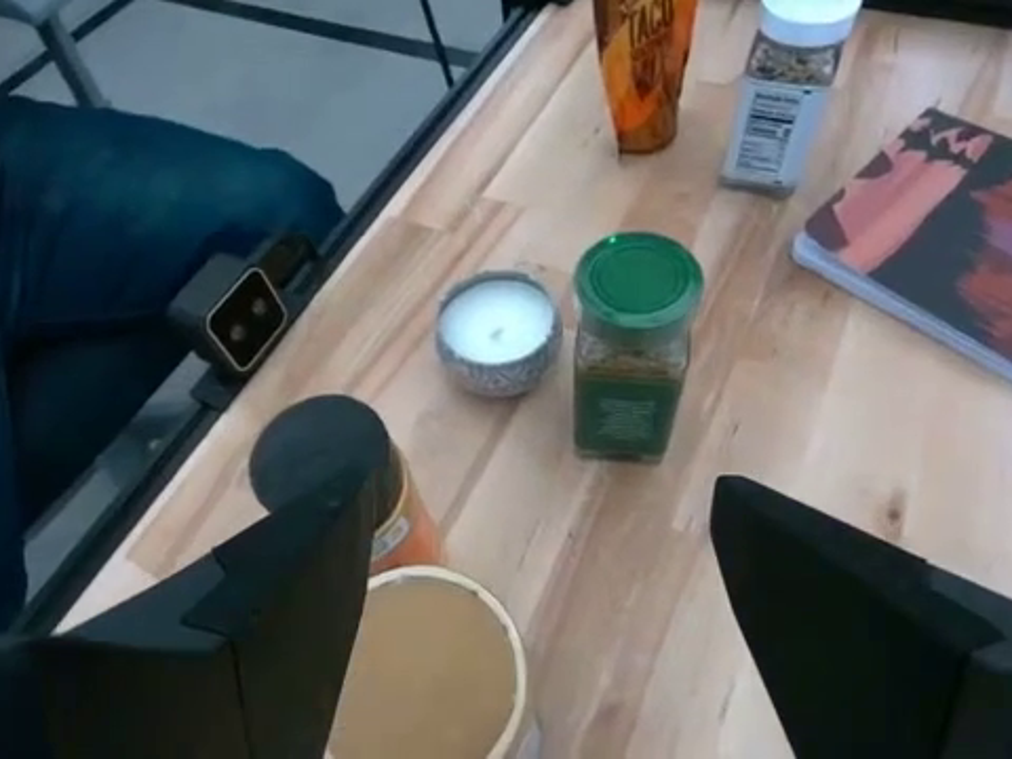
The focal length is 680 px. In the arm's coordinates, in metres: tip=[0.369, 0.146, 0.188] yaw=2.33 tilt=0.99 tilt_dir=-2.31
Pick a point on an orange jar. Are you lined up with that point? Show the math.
Orange jar: pixel (648, 62)
Going straight down, the gripper lands at: (570, 721)
Error right in the picture ≈ 0.069 m
Error up in the picture ≈ 0.330 m
Picture right, in the arm's axes = (cos(yaw), sin(yaw)) = (cos(2.33), sin(2.33)) = (-0.688, 0.725)
Picture up, in the arm's axes = (-sin(yaw), cos(yaw)) = (-0.725, -0.688)
Move = error right × picture right + error up × picture up = 0.069 × (-0.688, 0.725) + 0.330 × (-0.725, -0.688) = (-0.287, -0.177) m
Target = tip + move = (0.369, 0.146) + (-0.287, -0.177) = (0.082, -0.031) m
Distance to move = √((-0.287)² + (-0.177)²) = 0.337 m
Lined up (within 0.02 m)? 0.337 ≥ 0.02, so no
